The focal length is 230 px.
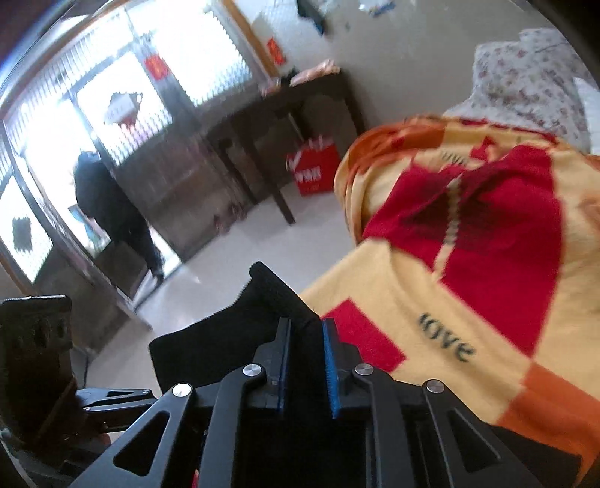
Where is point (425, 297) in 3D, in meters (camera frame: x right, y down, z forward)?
(0.104, 0.026, 0.174)

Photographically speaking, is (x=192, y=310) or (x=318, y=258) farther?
(x=192, y=310)

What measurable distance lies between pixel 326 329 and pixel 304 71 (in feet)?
6.534

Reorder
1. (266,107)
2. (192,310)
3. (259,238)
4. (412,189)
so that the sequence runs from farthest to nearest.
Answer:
(259,238) → (192,310) → (266,107) → (412,189)

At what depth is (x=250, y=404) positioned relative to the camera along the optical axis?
0.064 m

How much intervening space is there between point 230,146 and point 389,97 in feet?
4.237

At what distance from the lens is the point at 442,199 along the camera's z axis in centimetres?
19.7

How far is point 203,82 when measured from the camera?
1.330 meters

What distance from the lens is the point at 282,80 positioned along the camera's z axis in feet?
4.345

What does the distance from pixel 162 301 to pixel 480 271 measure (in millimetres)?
2091

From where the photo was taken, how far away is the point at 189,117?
4.753 ft

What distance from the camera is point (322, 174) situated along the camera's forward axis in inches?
57.40

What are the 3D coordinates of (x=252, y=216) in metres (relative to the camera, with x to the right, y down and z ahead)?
(-0.422, -0.432, 1.919)

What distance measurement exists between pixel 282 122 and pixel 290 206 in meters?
0.914

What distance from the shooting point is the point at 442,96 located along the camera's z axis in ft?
2.467

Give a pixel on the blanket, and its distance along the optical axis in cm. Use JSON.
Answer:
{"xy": [468, 300], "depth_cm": 15.2}

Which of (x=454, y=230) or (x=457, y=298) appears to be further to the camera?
(x=454, y=230)

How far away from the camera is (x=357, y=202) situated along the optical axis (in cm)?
39.0
